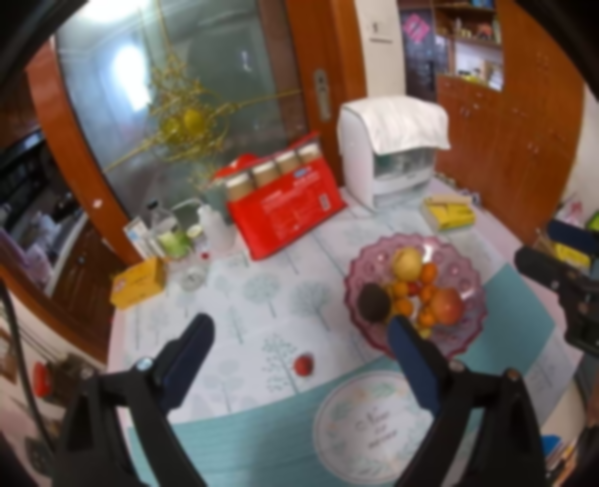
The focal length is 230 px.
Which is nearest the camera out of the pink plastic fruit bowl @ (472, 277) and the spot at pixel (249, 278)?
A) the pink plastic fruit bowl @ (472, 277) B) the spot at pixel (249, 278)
A)
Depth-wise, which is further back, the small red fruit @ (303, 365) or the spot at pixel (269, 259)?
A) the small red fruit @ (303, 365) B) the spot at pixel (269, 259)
B)
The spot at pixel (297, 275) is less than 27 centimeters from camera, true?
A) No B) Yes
A)
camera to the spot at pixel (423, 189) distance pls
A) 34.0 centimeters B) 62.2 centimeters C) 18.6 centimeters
B)
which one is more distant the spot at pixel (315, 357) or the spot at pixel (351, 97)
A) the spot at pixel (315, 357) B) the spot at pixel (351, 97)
B)
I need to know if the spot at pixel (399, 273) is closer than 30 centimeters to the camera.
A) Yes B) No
B)
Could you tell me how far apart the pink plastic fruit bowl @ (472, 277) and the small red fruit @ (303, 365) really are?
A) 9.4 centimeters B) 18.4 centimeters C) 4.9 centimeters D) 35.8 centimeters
D)
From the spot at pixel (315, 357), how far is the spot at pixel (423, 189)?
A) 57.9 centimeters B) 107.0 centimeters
A)
